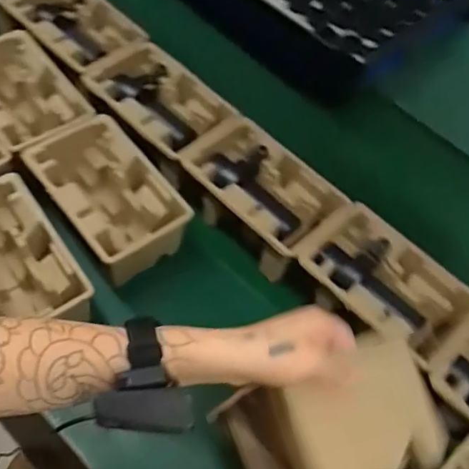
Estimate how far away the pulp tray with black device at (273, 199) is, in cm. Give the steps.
Edges: (194, 141), (304, 236)
True size ≈ 23.0 cm
Size in pixels = √((304 - 194)² + (236 - 141)²) = 145 px
Focal length ≈ 510 px
Depth = focal length · true size / size in pixels = 510 · 23.0 / 145 = 80.9 cm
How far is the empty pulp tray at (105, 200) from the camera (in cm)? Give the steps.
Edges: (58, 131), (157, 262)
True size ≈ 24.8 cm
Size in pixels = √((157 - 58)² + (262 - 131)²) = 164 px
Depth = focal length · true size / size in pixels = 510 · 24.8 / 164 = 77.1 cm
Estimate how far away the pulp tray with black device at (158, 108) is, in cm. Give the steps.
Edges: (108, 56), (201, 135)
True size ≈ 20.4 cm
Size in pixels = √((201 - 108)² + (135 - 56)²) = 122 px
Depth = focal length · true size / size in pixels = 510 · 20.4 / 122 = 85.3 cm
